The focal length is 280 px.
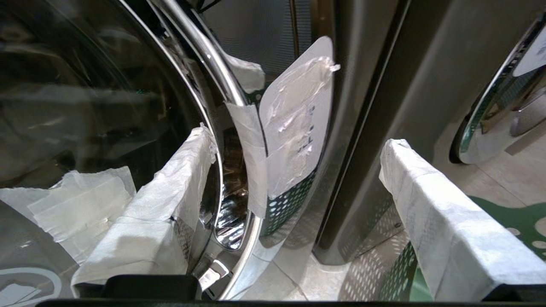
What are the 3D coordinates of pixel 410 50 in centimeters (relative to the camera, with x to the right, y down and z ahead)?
(10.5, -8.1, 20.9)

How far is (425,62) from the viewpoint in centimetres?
21.7

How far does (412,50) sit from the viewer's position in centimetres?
20.9

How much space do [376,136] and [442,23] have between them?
120mm

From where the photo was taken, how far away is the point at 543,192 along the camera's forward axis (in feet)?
2.681

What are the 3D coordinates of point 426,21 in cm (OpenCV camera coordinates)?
(10.8, -9.5, 19.2)

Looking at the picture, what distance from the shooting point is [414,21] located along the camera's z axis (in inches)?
7.62

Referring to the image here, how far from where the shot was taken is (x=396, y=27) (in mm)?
199

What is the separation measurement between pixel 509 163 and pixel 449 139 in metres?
0.760

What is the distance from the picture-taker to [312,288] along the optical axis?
640 mm

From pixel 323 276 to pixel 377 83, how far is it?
0.543 m

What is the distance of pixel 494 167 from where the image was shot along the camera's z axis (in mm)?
875

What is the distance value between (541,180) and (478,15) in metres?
0.961

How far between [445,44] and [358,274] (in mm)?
585

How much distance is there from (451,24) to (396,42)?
0.123 feet

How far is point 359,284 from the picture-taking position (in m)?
0.645

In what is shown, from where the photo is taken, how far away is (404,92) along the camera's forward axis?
0.786 ft

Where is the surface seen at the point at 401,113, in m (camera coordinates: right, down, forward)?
(0.121, -0.041, 0.259)
